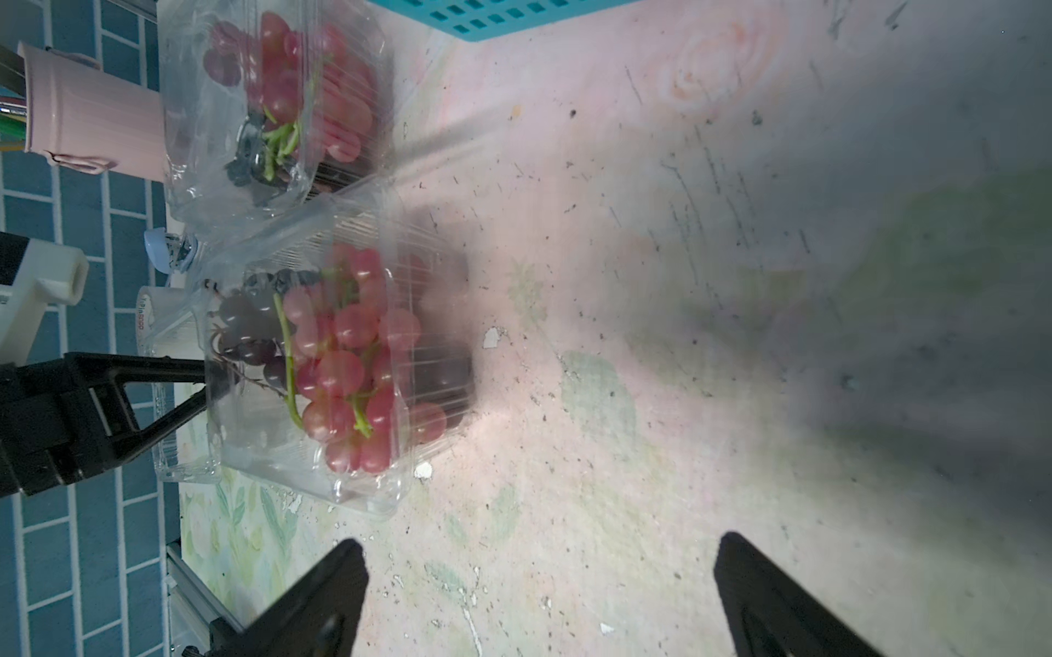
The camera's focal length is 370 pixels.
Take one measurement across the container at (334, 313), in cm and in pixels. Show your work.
Real size ≈ 15.7 cm
Edges: (207, 369), (464, 339)
Size in pixels = √((464 - 207)² + (369 - 339)²) = 259 px
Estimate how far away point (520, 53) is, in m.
0.180
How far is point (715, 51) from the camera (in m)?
0.135
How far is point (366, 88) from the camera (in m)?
0.220
